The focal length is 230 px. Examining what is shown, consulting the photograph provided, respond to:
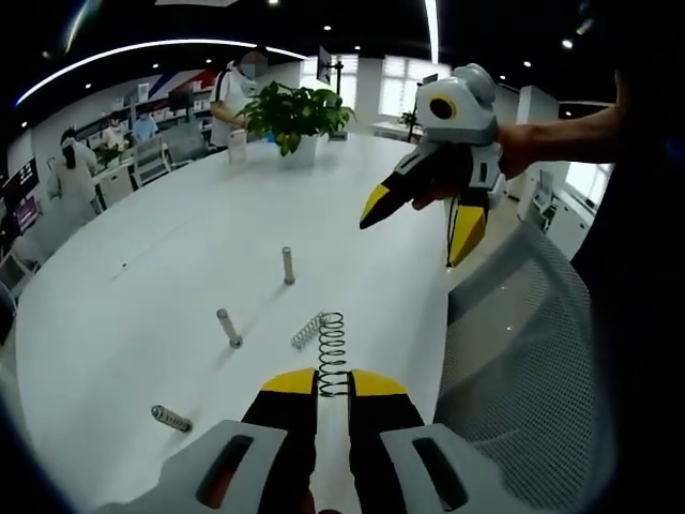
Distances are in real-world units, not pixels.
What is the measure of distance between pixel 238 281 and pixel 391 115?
5.492 metres

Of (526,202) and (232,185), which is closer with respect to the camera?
(232,185)

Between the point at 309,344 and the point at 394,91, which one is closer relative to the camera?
the point at 309,344

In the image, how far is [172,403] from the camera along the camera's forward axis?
0.539 ft

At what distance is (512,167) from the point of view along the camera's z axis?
0.184 m

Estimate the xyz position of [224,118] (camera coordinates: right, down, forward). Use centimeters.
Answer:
(-72.6, -96.0, 109.5)

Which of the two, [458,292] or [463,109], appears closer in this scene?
[463,109]

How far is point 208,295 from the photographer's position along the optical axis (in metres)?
0.290

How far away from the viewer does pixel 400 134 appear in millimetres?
2664

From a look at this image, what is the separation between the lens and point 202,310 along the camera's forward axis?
0.268m

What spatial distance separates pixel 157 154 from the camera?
1.854 meters

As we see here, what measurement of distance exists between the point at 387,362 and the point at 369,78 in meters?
5.904

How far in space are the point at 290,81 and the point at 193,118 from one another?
2867 millimetres

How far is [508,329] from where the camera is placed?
22.2cm

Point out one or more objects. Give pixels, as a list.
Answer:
- spring (333, 353)

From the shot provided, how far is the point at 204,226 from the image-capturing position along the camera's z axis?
431mm

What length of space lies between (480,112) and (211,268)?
40.9cm

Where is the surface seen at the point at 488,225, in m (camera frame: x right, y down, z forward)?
(1.858, -0.510, 2.287)
